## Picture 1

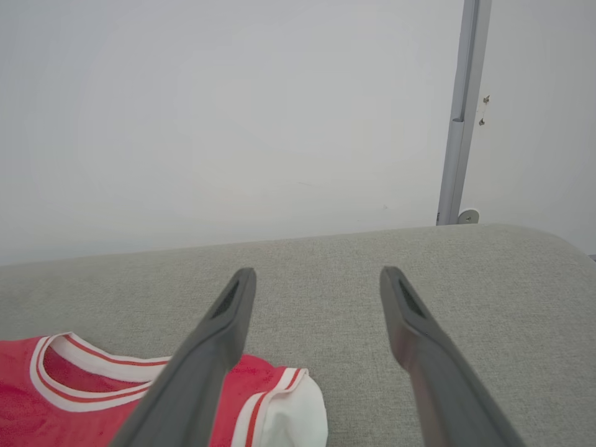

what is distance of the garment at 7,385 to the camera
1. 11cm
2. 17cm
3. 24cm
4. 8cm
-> 3.
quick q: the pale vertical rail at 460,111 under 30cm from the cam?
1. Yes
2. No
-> 2.
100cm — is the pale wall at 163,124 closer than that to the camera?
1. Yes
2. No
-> 1.
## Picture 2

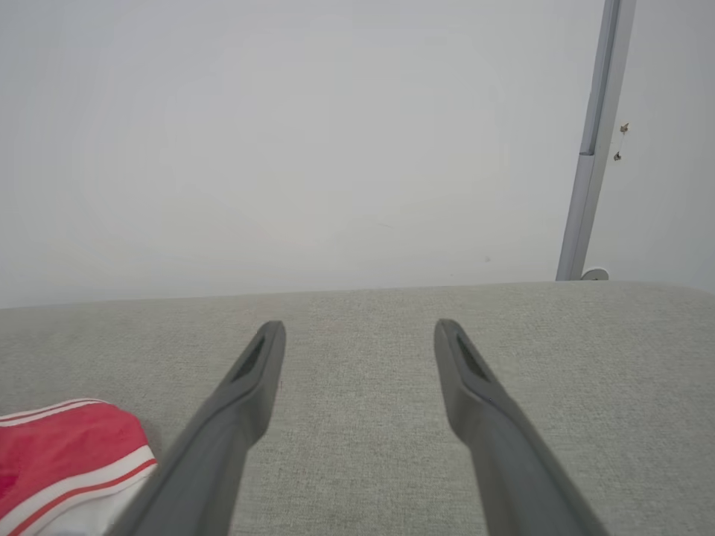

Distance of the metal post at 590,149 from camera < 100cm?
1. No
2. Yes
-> 2.
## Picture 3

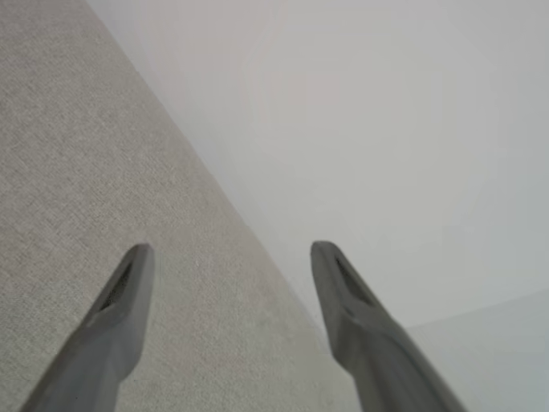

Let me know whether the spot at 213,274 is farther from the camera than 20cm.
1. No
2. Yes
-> 2.
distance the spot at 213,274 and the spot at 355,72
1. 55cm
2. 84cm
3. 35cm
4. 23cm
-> 3.
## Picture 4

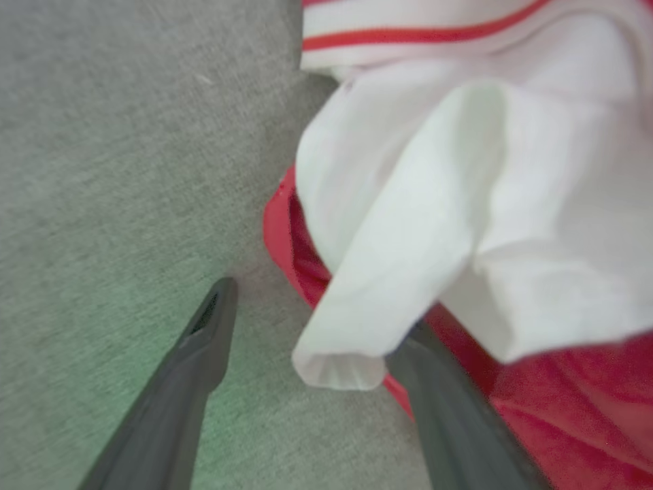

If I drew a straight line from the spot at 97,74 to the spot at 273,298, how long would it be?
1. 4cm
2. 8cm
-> 2.
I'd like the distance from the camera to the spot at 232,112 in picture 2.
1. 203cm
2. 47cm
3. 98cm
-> 2.
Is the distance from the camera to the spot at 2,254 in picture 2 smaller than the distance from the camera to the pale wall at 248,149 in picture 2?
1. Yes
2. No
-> 2.
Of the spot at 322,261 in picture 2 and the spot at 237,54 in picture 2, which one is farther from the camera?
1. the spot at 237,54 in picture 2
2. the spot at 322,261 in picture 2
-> 2.
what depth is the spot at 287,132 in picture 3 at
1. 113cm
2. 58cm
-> 2.
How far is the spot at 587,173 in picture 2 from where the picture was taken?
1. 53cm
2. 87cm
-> 1.
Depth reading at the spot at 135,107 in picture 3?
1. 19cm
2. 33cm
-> 2.
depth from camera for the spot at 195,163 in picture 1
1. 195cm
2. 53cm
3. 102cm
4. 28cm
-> 2.
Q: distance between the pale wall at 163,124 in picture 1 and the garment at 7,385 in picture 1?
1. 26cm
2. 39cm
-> 2.
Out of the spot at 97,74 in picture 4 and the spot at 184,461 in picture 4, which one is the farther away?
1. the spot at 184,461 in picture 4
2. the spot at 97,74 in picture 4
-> 2.
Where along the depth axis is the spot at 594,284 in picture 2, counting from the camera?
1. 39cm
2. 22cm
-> 1.
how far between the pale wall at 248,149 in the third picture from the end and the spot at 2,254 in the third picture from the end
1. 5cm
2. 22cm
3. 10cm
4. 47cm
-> 4.
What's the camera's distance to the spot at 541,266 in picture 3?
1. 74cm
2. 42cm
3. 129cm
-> 1.
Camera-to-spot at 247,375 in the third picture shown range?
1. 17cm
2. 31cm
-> 2.
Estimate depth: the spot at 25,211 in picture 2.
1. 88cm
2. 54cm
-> 2.
